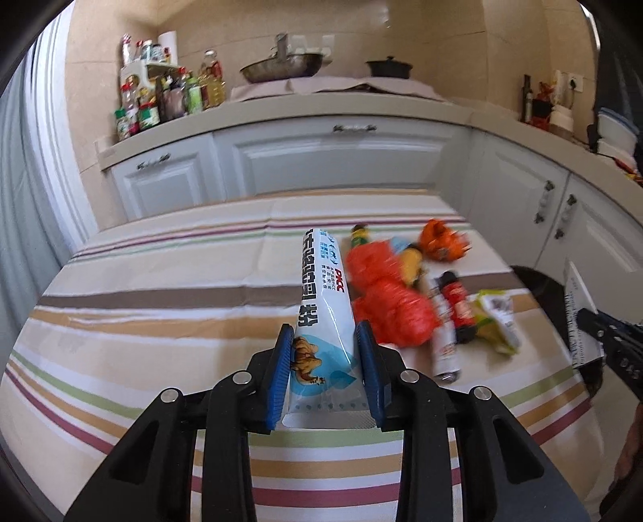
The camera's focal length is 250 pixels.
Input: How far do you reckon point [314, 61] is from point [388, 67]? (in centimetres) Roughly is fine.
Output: 28 centimetres
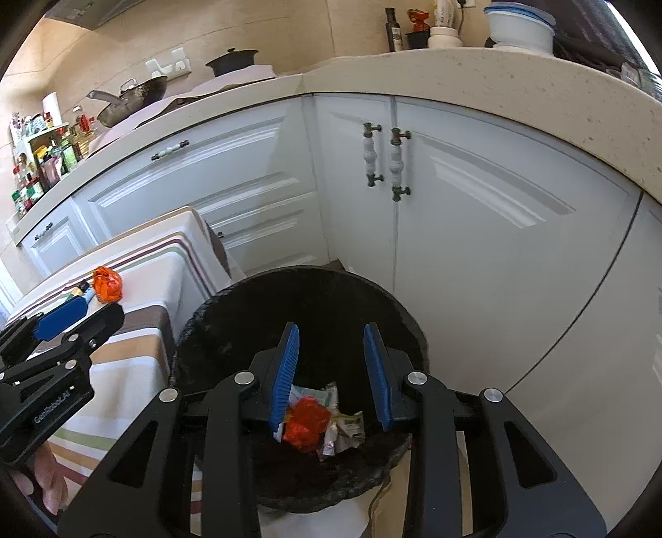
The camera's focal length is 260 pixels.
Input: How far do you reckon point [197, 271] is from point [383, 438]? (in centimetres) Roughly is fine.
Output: 32 centimetres
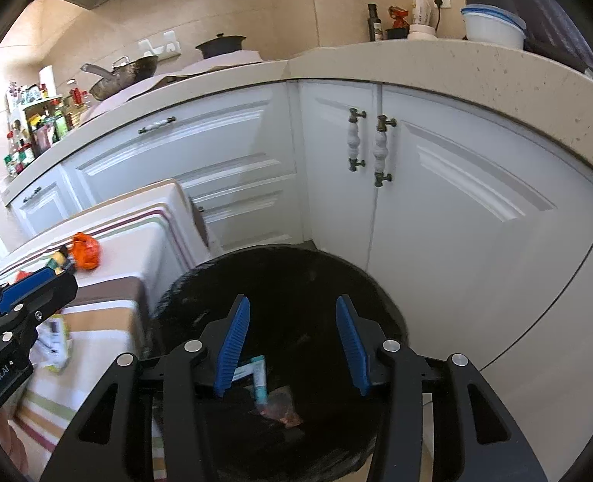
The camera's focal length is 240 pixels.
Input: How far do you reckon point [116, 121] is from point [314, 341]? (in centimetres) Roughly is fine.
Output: 74 centimetres
